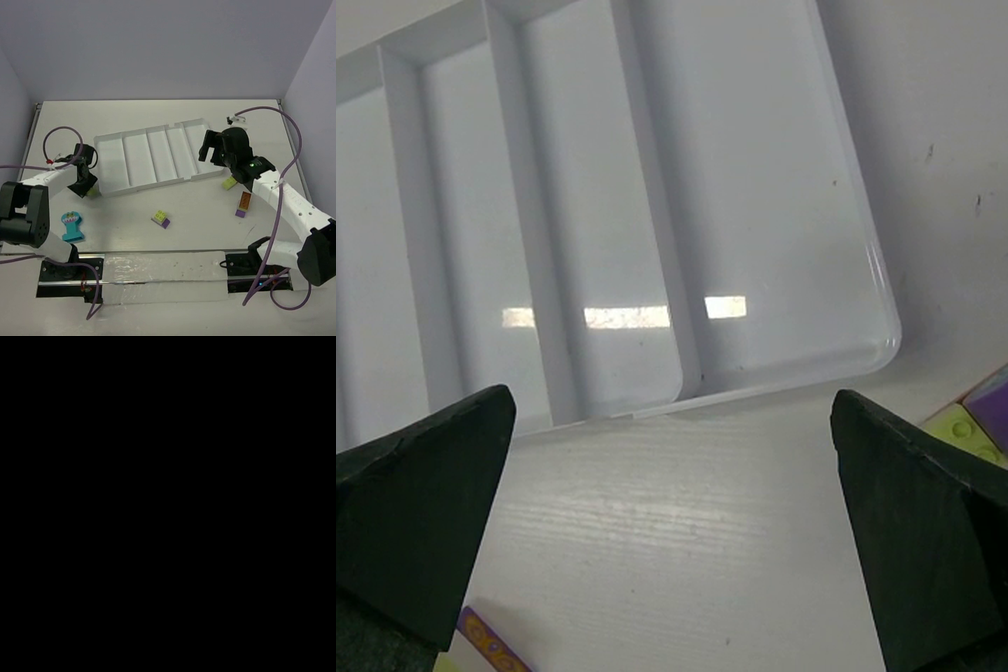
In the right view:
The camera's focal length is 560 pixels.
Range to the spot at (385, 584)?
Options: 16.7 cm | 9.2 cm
9.2 cm
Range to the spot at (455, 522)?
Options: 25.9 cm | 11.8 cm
11.8 cm
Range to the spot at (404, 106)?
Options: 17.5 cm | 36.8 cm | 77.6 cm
36.8 cm
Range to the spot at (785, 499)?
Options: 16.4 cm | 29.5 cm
29.5 cm
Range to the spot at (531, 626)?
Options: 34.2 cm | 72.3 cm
34.2 cm
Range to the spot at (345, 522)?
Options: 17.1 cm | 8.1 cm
8.1 cm
